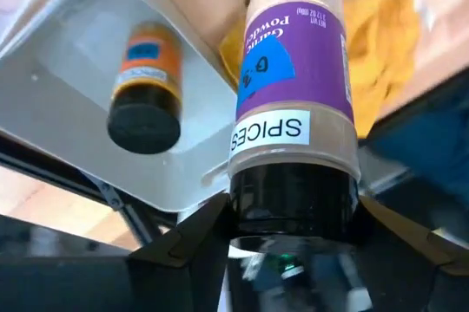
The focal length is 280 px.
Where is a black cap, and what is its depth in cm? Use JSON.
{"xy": [142, 121], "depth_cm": 17.4}
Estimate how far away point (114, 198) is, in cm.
29.3
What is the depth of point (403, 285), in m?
0.069
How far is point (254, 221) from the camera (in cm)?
8.3
